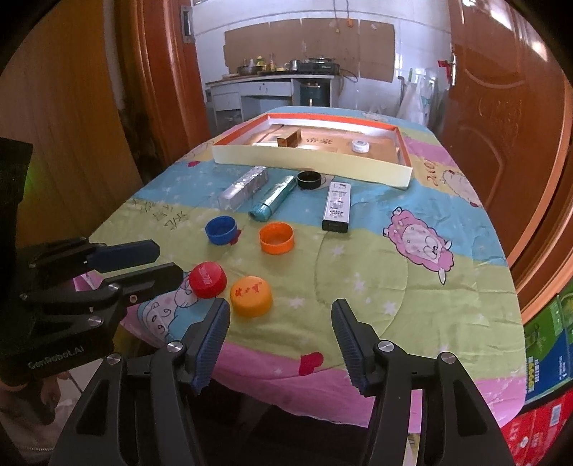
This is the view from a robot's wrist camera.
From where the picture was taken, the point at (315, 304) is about 15 centimeters away.
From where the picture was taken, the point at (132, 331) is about 15 centimeters away.
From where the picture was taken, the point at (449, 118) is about 72 centimeters away.
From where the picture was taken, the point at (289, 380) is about 12 centimeters away.
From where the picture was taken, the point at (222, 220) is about 21 centimeters away.
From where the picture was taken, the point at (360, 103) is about 171 centimeters away.
